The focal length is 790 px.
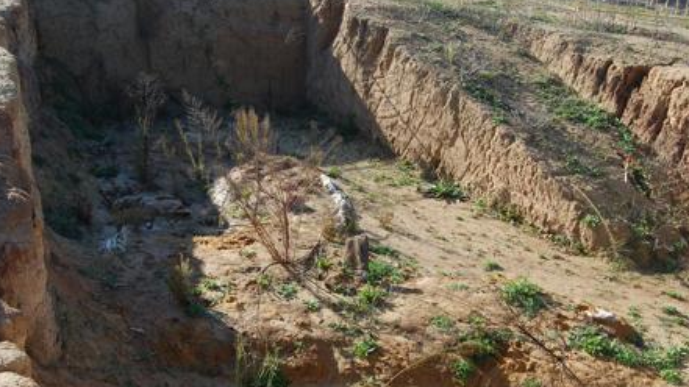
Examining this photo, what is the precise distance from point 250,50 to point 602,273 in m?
9.59

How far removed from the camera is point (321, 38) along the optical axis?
1707 cm

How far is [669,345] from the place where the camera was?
9086 millimetres

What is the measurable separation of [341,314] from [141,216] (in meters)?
4.05

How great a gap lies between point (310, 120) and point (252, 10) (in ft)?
8.96

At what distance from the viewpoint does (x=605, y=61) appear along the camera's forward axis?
13957 millimetres

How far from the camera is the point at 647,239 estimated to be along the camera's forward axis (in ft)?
37.4

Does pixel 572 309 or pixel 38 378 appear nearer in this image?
pixel 38 378

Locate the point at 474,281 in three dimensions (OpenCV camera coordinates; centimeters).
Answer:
(166, 113, 1005)

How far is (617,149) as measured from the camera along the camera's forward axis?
12.9 metres

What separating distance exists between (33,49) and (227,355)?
824 centimetres

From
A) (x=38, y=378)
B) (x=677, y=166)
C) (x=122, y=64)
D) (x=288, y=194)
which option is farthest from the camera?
(x=122, y=64)

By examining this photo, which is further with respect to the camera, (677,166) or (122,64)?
(122,64)

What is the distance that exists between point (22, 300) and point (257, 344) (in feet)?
10.3

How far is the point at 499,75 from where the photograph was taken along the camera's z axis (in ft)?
47.2

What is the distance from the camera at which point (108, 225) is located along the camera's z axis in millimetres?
11327

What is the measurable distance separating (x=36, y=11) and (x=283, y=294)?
891 cm

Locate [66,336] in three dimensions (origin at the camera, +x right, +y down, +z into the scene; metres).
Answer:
(-2.64, 1.36, 7.46)

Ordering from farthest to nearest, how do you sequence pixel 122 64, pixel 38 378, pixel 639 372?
1. pixel 122 64
2. pixel 639 372
3. pixel 38 378

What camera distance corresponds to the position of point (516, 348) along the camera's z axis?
8.70m

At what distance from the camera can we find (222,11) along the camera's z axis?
56.0ft

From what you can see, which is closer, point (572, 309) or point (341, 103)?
point (572, 309)

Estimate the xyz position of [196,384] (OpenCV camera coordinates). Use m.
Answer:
(-1.55, 2.00, 8.17)
